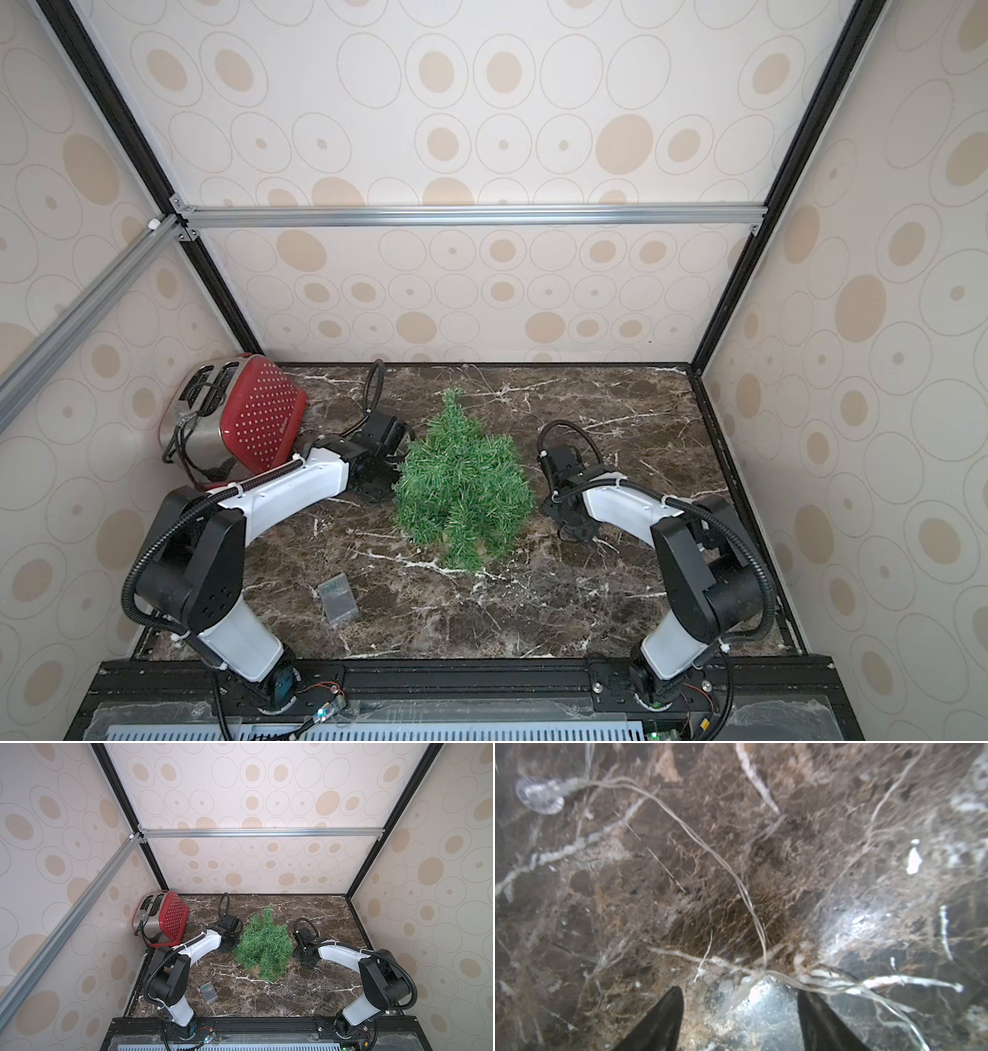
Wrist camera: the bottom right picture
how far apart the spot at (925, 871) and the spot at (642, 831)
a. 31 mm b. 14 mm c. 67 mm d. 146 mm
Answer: d. 146 mm
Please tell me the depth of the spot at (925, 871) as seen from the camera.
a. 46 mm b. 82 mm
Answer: b. 82 mm
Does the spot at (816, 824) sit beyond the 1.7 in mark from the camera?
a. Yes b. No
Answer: a. Yes
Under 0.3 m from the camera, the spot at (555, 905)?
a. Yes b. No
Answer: a. Yes
